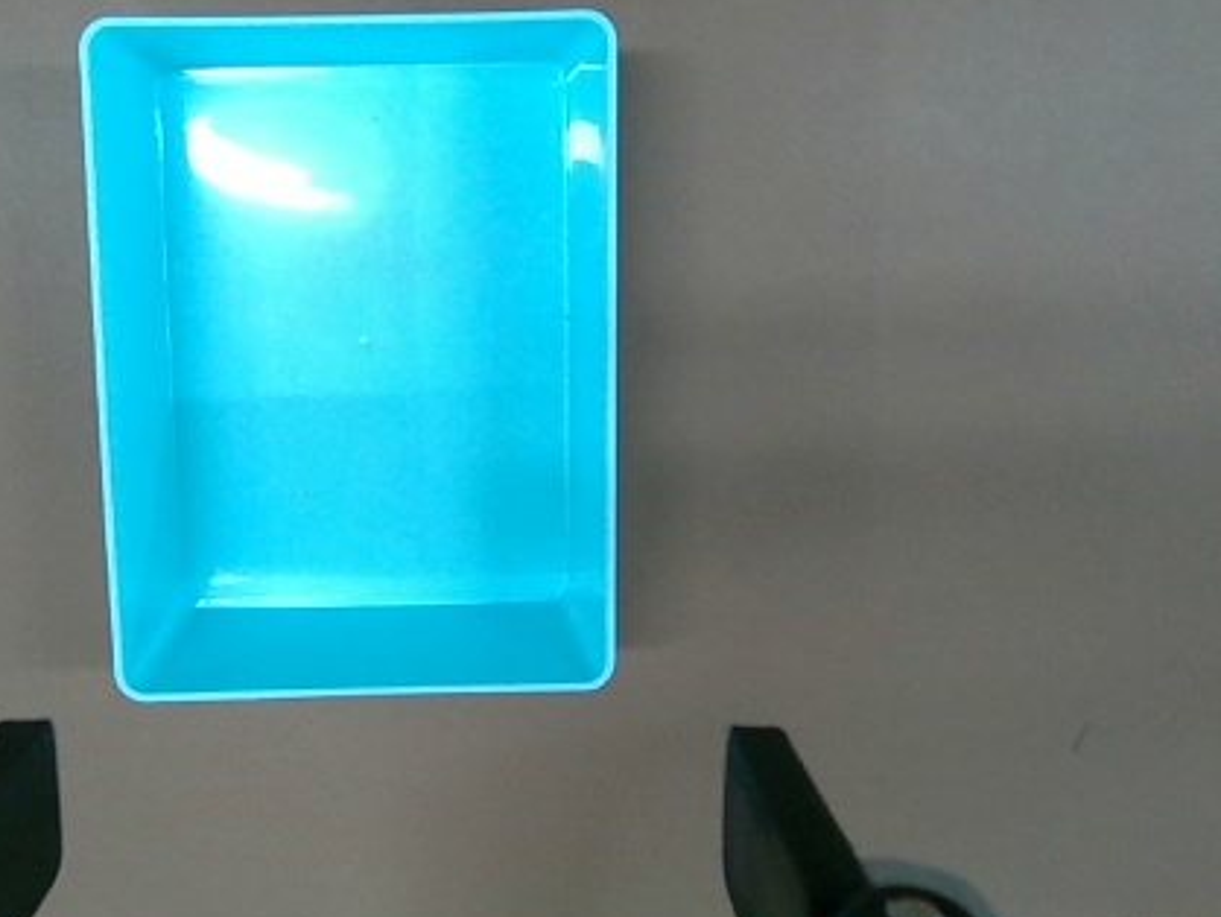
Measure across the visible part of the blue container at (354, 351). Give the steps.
Physical span ≈ 24.5 cm
Edges: (99, 360), (616, 352)
Apparent span = sqrt((616 - 99)^2 + (360 - 352)^2) = 517 px
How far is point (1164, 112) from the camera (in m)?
0.623
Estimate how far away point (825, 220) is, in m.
0.624
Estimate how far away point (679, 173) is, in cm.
61.9
